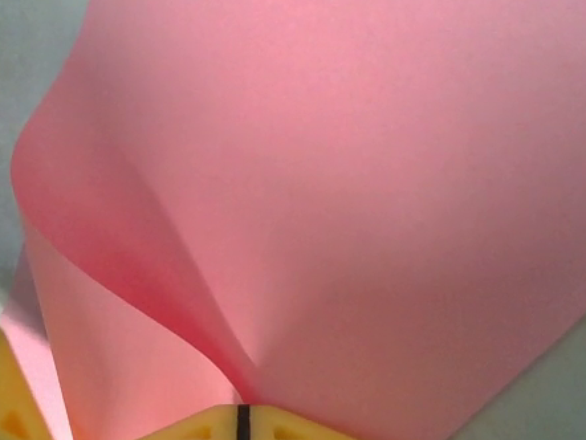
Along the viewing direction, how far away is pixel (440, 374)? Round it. 8 centimeters
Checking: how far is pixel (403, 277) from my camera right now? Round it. 8 centimeters
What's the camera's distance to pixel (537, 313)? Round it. 7 centimeters
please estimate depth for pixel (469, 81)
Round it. 7 centimeters
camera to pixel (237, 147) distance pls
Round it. 9 centimeters
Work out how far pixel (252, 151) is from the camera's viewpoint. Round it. 9 centimeters
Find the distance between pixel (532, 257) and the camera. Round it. 7 centimeters
